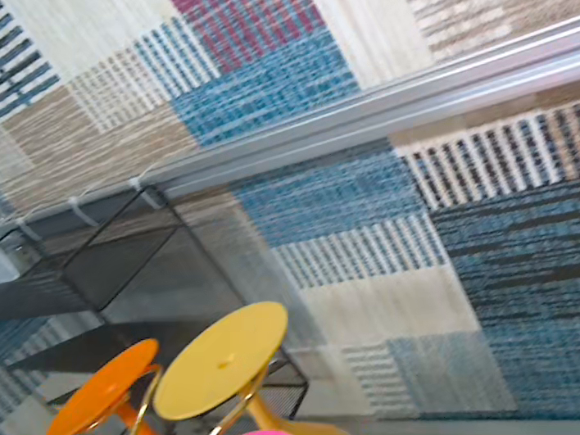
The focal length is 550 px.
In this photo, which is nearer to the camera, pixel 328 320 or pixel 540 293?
pixel 540 293

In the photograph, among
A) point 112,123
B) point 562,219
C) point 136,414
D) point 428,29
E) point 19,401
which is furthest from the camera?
point 19,401

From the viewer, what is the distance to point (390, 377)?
680 millimetres

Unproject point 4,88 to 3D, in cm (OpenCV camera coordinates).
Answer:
(-31.9, -14.3, 72.0)

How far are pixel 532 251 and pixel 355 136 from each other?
0.672ft

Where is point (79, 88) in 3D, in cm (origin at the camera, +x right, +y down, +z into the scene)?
(-21.7, -13.3, 65.3)

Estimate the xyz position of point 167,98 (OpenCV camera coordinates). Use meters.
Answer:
(-0.117, -0.115, 0.598)

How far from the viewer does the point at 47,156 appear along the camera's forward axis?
30.05 inches

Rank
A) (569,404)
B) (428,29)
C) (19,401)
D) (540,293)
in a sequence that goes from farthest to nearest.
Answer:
(19,401)
(569,404)
(540,293)
(428,29)

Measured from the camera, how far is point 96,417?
35.2cm

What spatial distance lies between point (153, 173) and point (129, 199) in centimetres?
5.5

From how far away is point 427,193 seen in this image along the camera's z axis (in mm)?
508

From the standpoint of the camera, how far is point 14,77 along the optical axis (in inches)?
27.50

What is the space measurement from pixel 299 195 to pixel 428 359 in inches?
9.19

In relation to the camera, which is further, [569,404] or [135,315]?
[135,315]

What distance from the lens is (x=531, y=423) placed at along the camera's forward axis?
57.0cm

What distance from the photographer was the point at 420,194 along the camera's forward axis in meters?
0.514

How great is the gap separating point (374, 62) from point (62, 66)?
0.364m

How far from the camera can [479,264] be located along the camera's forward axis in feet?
1.712

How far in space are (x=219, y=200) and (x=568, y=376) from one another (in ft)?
1.382

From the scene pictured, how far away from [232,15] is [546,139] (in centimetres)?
28.7

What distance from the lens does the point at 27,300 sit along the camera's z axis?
609 mm

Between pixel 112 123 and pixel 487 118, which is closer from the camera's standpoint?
pixel 487 118
